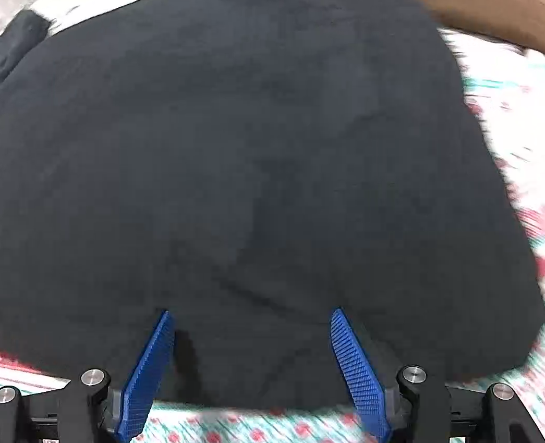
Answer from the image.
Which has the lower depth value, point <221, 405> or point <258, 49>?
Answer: Point <221, 405>.
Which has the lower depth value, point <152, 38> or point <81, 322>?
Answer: Point <81, 322>.
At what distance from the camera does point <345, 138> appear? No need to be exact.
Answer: 0.16 m.
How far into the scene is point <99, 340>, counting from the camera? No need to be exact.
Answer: 0.15 m.
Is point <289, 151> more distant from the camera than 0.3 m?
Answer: No.
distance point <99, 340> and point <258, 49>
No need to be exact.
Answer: 0.21 m.
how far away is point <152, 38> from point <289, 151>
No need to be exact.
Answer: 0.17 m.
